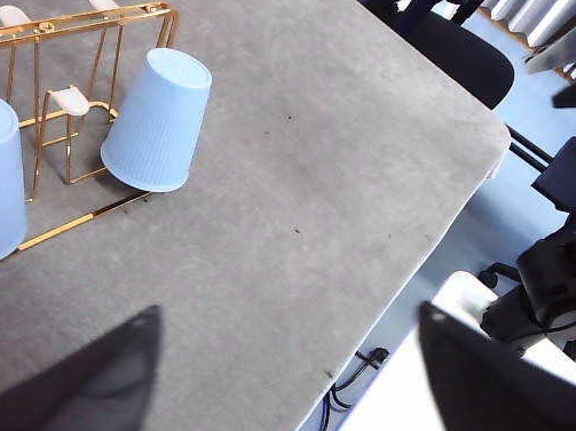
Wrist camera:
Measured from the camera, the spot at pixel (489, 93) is 170.1 cm away.
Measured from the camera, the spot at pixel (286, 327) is 49.5 cm away.
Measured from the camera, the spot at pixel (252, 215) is 56.2 cm away.
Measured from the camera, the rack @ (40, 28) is 36.3 cm away.
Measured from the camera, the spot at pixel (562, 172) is 155.1 cm away.
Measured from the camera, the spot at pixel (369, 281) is 56.9 cm away.
